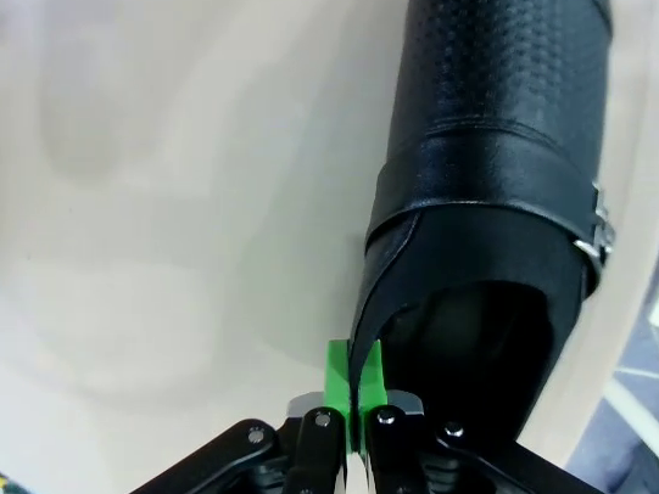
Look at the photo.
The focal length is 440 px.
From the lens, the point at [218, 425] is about 28 centimeters away.
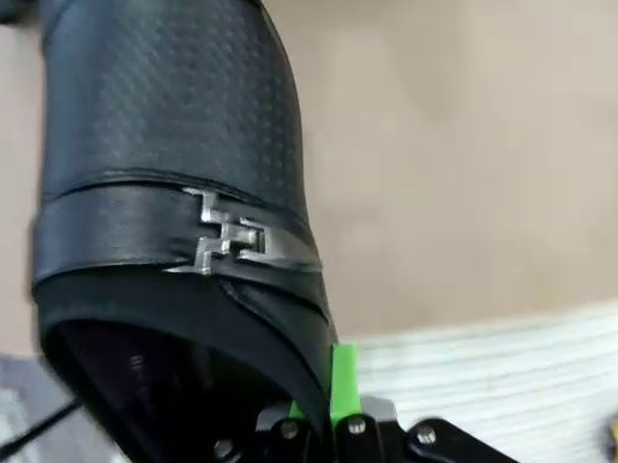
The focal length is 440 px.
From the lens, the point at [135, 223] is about 10 centimeters away.
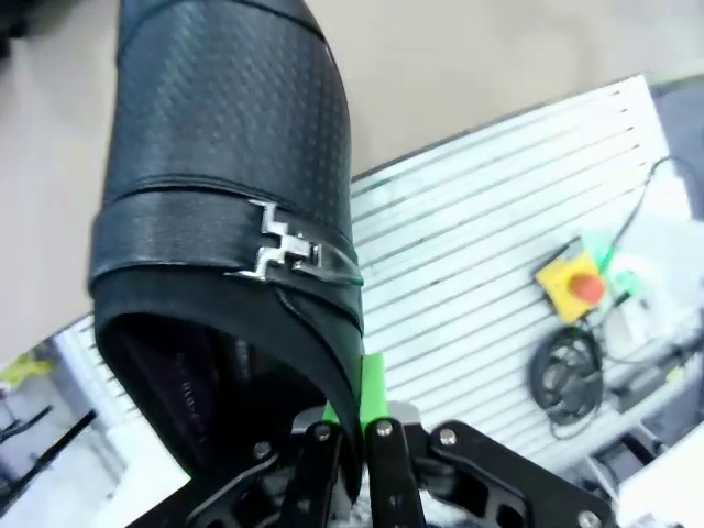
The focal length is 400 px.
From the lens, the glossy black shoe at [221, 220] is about 10 centimeters away.
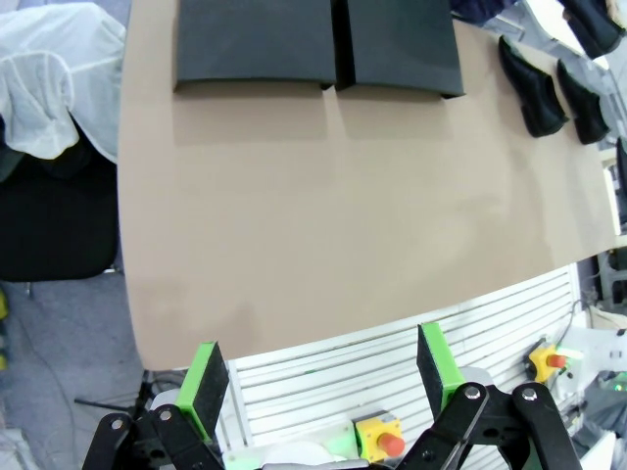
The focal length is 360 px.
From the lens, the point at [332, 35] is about 45 centimeters away.
